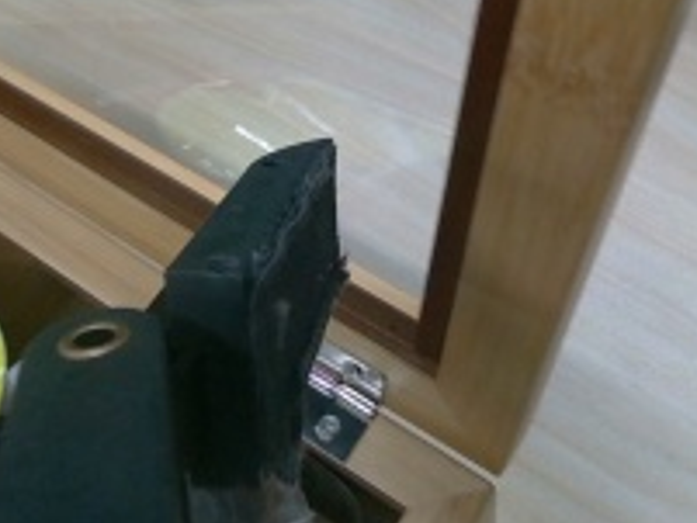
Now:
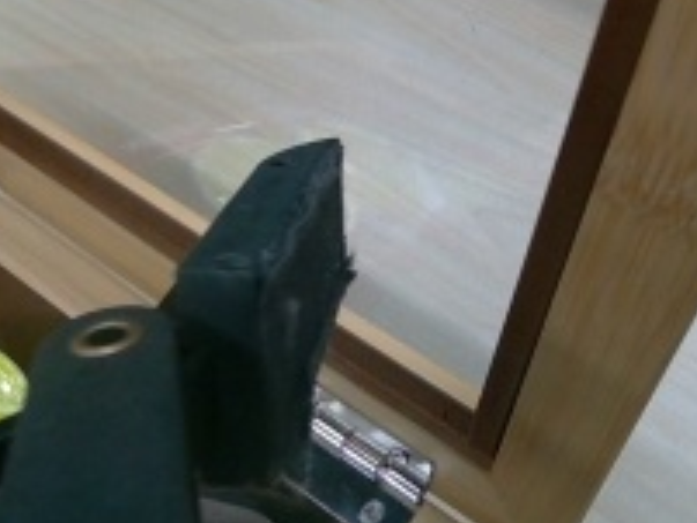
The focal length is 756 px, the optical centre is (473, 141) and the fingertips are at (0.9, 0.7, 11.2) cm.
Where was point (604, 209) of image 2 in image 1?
[516, 93]
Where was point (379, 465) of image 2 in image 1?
[336, 383]
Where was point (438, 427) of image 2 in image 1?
[386, 338]
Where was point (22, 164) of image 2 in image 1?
out of view
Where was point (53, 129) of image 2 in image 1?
[20, 79]
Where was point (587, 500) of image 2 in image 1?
[526, 398]
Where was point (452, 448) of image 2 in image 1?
[400, 357]
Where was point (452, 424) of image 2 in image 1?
[398, 333]
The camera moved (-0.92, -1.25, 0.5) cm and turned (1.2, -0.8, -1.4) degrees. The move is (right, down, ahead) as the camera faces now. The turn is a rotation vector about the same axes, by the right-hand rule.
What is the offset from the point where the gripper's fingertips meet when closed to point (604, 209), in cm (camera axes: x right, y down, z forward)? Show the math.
Same point in image 1: (516, 93)
Lens distortion: small
Corrected for the turn = (516, 93) rotated by (-1.2, 0.8, 1.4) degrees = (528, 110)
Parallax in y = 110 - 209 = -99 px
Pixels from centre = 110 - 141 = -31 px
Depth = (focal length · move down - pixels from centre · move ahead) / parallax = (756 · (-1.25) - (-31) · 0.5) / (-99) = (-945 - (-15.5)) / (-99) = -929.5 / (-99) = 9.4 cm
Right of the camera = (x - centre x) · depth / focal length = (604 - 473) · 9.4 / 756 = 1.6 cm
Down from the camera = (y - centre y) · depth / focal length = (209 - 141) · 9.4 / 756 = 0.8 cm
Offset = (right, down, depth) - fingertips = (1.6, 0.8, 9.4) - (0.9, 0.7, 11.2) = (0.7, 0.1, -1.8) cm
Between the fingers? yes
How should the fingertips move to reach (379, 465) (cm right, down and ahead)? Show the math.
Same point in image 1: (336, 383)
Lens distortion: small
Corrected for the turn = (336, 383) rotated by (-1.2, 0.8, 1.4) degrees = (340, 397)
Parallax in y = 397 - 465 = -68 px
Pixels from centre = 397 - 141 = 256 px
Depth = (focal length · move down - pixels from centre · move ahead) / parallax = (756 · (-1.25) - 256 · 0.5) / (-68) = (-945 - 128) / (-68) = -1073 / (-68) = 15.8 cm
Right of the camera = (x - centre x) · depth / focal length = (379 - 473) · 15.8 / 756 = -2.0 cm
Down from the camera = (y - centre y) · depth / focal length = (465 - 141) · 15.8 / 756 = 6.8 cm
Offset = (right, down, depth) - fingertips = (-2.0, 6.8, 15.8) - (0.9, 0.7, 11.2) = (-2.9, 6.1, 4.6) cm
Between the fingers? no
